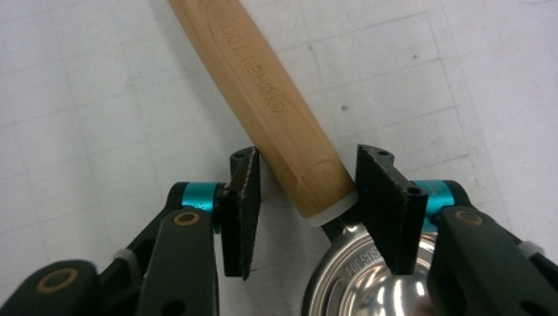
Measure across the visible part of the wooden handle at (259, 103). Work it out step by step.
Real size ≈ 2.1 cm
Opposite edges: (239, 117), (292, 83)
Size in the image = √((292 − 239)² + (117 − 83)²) = 63 px
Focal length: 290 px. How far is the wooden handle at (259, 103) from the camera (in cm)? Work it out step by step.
Depth = focal length × real size ÷ size in the image = 290 × 2.1 ÷ 63 = 9.7 cm
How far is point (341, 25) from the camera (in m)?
0.110
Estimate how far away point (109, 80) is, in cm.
10.9
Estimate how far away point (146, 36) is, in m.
0.110
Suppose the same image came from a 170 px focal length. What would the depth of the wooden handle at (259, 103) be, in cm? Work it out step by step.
Depth = focal length × real size ÷ size in the image = 170 × 2.1 ÷ 63 = 5.7 cm
